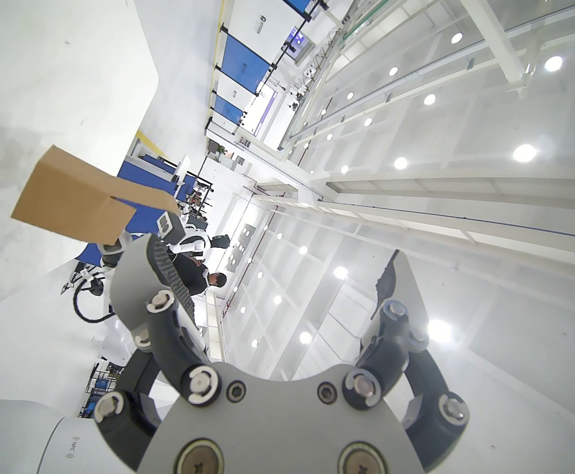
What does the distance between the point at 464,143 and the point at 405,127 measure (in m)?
1.425

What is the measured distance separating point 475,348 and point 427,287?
1.195 metres

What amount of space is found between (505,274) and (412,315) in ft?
15.263

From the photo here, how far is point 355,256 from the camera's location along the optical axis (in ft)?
18.741

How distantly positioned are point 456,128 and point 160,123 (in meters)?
4.819

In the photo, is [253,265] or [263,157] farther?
[253,265]

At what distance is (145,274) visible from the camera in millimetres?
87

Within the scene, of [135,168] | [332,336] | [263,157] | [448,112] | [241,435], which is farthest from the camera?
[263,157]

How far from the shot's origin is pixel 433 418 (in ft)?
0.198

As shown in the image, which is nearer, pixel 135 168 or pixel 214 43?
pixel 135 168

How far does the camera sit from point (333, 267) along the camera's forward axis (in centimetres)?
604.8

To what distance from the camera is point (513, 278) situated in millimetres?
3035

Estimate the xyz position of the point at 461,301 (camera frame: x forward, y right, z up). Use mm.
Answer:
(3512, 3090, -1000)

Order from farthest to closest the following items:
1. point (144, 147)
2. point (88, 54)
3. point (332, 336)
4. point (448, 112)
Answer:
point (332, 336)
point (448, 112)
point (144, 147)
point (88, 54)

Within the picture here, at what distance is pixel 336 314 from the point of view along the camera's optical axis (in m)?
5.567

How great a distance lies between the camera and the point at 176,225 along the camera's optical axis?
40.3 cm

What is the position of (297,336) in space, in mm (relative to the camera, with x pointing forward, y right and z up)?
(6188, 507, -2714)

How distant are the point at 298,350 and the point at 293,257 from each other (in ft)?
9.548

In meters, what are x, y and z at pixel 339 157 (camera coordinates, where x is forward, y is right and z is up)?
(6.335, 1.776, 2.534)

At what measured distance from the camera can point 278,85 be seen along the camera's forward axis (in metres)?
6.833

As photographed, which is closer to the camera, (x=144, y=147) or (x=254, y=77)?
(x=144, y=147)

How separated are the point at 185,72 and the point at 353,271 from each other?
527.0 cm

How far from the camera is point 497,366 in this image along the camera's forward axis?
2.842m
